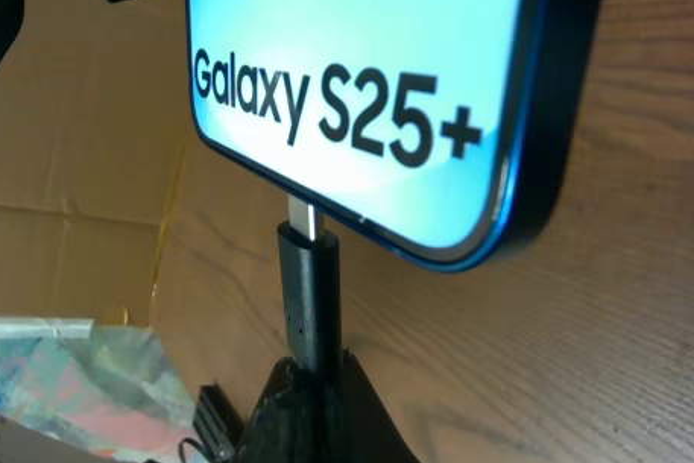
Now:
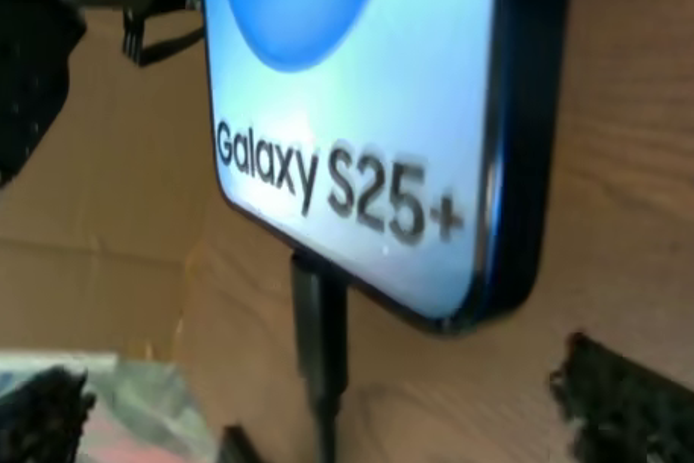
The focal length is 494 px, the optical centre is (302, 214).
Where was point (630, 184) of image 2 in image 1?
[607, 126]
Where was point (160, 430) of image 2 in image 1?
[138, 394]
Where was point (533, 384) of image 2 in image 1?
[506, 329]
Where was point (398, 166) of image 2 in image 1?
moved
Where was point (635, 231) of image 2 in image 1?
[610, 173]
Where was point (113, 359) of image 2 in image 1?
[88, 324]
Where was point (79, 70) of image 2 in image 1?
[43, 24]
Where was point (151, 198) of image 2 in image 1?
[123, 160]
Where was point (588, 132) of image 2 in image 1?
hidden
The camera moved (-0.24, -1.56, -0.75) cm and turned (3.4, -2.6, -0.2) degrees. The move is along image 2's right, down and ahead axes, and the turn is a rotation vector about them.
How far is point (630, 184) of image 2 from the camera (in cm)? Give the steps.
Match in image 1: (607, 126)
Lens distortion: small
With the camera's turn undone = (607, 126) rotated by (-3.4, 2.6, 0.2) degrees = (636, 155)
Parallax in y = 155 - 184 = -29 px
Pixels from centre = 155 - 214 = -59 px
Depth = (focal length · move down - pixels from centre · move ahead) / parallax = (494 · (-1.56) - (-59) · (-0.75)) / (-29) = (-770.64 - 44.25) / (-29) = -814.89 / (-29) = 28.1 cm
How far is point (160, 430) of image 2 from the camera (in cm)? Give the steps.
Match in image 1: (138, 394)
Lens distortion: small
With the camera's turn undone = (138, 394) rotated by (-3.4, 2.6, 0.2) degrees = (158, 425)
Parallax in y = 425 - 430 = -5 px, too small to triangulate
Depth by eye ≈ 106.1 cm
